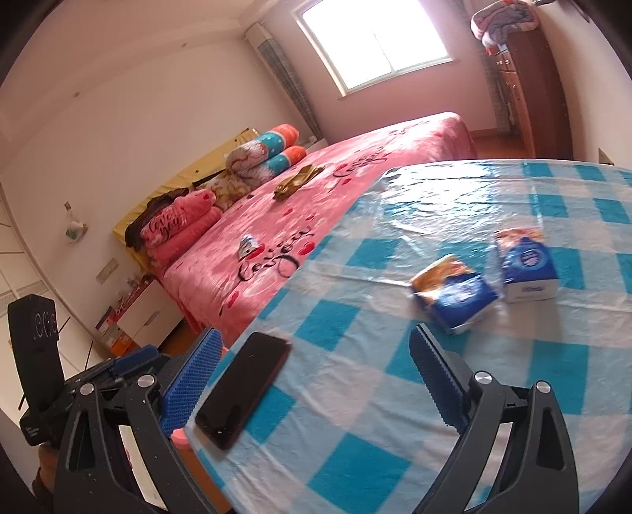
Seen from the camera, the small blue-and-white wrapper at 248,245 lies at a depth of 34.5 inches.
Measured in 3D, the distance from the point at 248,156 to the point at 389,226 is 74.4 inches.
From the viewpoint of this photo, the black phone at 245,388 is 8.5 inches away.
